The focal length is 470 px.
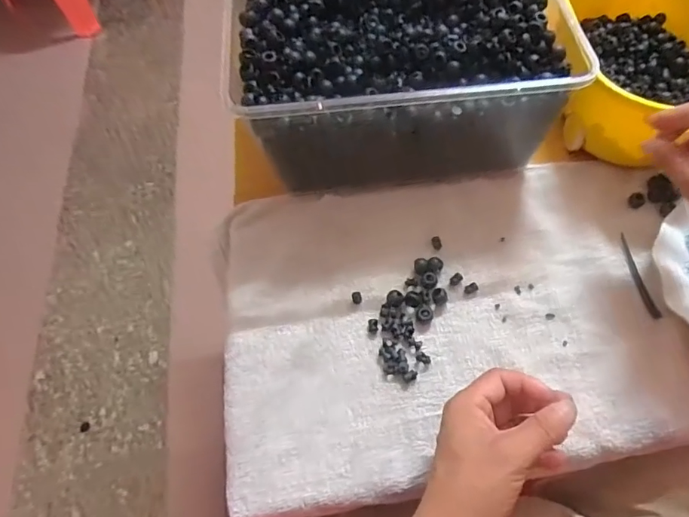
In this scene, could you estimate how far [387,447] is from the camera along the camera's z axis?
375 millimetres

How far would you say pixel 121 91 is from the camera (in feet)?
4.397

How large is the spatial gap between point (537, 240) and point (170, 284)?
81.5cm

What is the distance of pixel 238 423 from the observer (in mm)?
396

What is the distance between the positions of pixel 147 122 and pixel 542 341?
1.178 meters

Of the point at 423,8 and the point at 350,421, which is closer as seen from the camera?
the point at 350,421

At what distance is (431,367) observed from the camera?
0.399 m

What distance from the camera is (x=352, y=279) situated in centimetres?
45.3

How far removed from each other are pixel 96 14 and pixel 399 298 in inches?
58.59

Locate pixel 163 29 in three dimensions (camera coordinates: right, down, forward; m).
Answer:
(-0.536, -0.699, 1.540)

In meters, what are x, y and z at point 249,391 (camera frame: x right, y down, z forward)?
(-0.075, 0.110, 0.407)

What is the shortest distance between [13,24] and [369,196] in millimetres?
1649

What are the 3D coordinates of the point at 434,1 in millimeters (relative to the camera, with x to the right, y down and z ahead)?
(93, -257, 467)

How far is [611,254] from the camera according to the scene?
42.8 cm

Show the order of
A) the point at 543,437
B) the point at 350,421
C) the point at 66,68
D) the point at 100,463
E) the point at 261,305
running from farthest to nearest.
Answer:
the point at 66,68, the point at 100,463, the point at 261,305, the point at 350,421, the point at 543,437

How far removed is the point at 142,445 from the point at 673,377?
84.9 centimetres

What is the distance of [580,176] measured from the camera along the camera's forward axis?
474mm

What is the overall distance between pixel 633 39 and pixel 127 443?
3.242 feet

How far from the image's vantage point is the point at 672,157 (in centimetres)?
33.5

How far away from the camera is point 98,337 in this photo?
0.998 metres

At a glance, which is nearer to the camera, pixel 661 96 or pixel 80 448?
pixel 661 96

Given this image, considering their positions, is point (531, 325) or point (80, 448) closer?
point (531, 325)

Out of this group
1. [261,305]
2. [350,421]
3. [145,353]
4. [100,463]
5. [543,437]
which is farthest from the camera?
[145,353]
